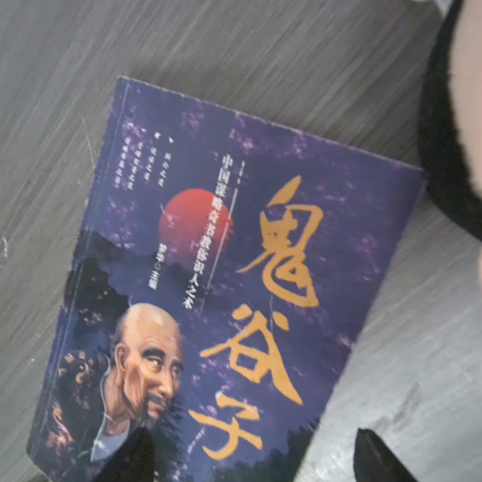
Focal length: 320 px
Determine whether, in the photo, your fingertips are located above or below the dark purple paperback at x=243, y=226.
below
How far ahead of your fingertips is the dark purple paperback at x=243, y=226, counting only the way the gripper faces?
around 6.5 centimetres
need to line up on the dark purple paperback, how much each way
0.8 centimetres left, then 3.9 centimetres up
